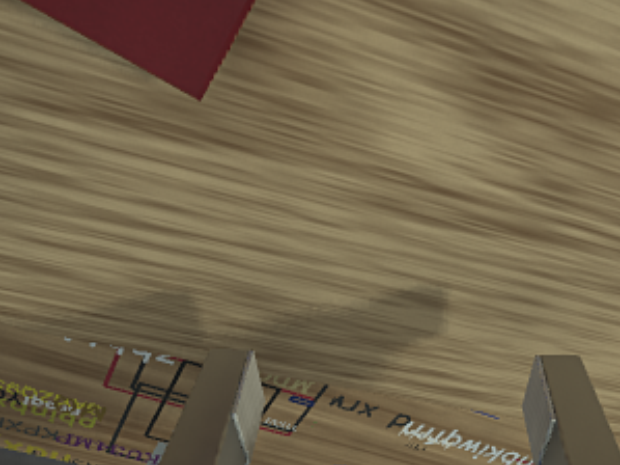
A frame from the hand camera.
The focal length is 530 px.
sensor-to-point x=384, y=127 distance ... 4.8 inches
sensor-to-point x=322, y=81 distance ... 4.6 inches
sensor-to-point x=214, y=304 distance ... 6.2 inches
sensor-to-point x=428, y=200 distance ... 5.2 inches
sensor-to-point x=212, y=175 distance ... 5.2 inches
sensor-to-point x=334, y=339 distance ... 6.5 inches
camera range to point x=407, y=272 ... 5.8 inches
